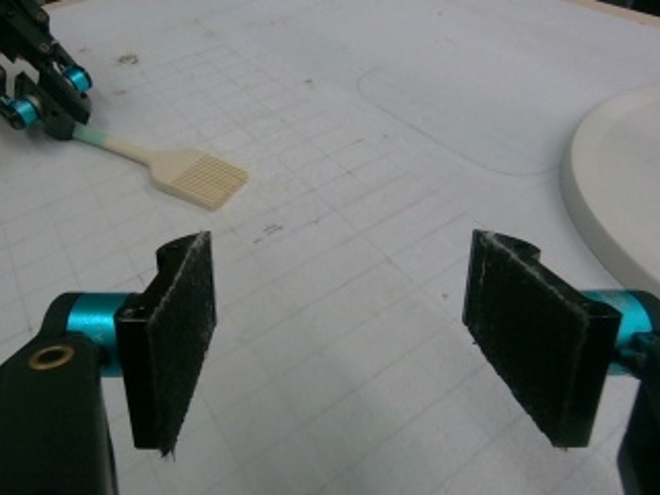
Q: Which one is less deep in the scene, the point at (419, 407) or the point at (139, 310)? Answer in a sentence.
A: Between the point at (419, 407) and the point at (139, 310), the one more in the foreground is the point at (139, 310).
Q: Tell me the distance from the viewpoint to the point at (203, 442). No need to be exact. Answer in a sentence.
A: The estimated depth of the point at (203, 442) from the camera is 15 cm.
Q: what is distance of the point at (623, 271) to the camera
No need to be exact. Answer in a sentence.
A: From where the picture was taken, the point at (623, 271) is about 19 cm away.
